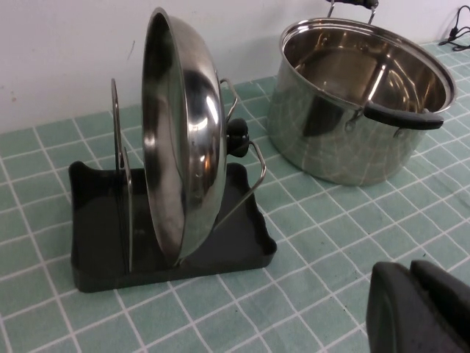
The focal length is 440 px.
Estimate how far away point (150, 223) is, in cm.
51.4
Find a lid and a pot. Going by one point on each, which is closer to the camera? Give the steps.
Lid: at (185, 103), depth: about 33.4 cm
Pot: at (360, 95), depth: about 70.7 cm
Compare the depths: 33.4 < 70.7
Closer: lid
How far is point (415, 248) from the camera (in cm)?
56.8
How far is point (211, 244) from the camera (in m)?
0.509
